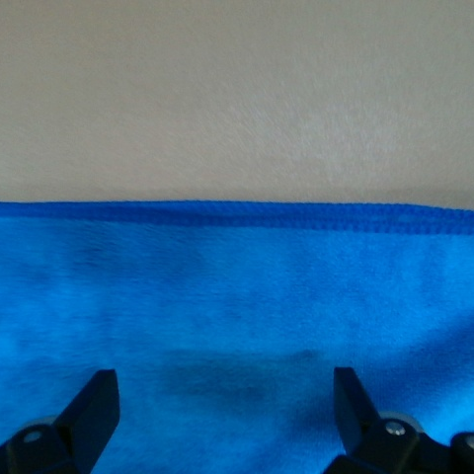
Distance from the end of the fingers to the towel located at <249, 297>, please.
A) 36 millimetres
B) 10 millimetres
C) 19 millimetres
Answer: A
